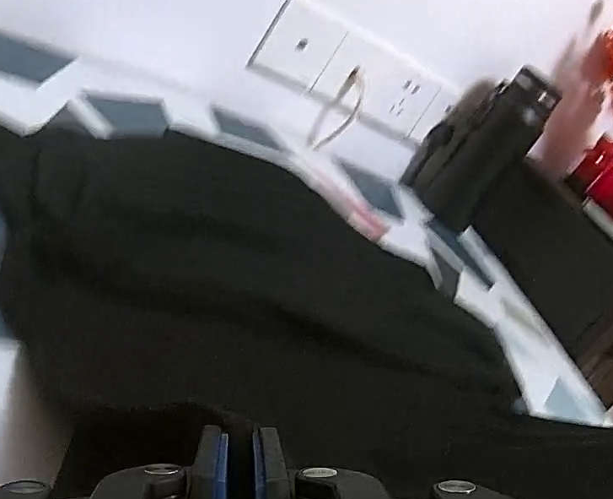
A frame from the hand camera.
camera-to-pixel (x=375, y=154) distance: 0.826 m
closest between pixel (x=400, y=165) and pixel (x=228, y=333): pixel (x=228, y=333)
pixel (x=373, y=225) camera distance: 0.674 m
